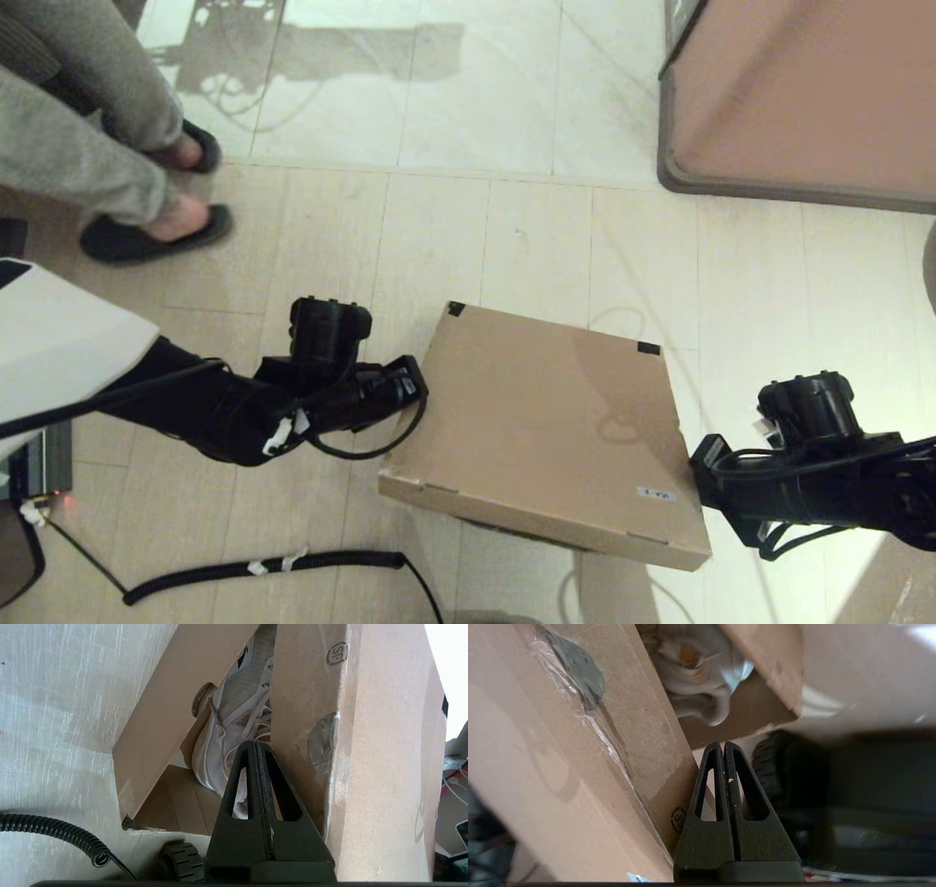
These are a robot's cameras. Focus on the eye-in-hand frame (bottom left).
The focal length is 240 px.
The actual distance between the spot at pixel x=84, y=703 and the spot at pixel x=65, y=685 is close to 2.7 cm.
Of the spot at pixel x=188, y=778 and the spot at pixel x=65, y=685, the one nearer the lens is the spot at pixel x=65, y=685.
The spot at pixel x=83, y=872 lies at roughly 46.3 cm from the camera.
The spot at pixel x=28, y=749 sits 27.2 cm from the camera.
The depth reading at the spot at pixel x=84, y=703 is 26.8 cm.
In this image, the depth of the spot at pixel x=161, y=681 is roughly 25.3 cm.
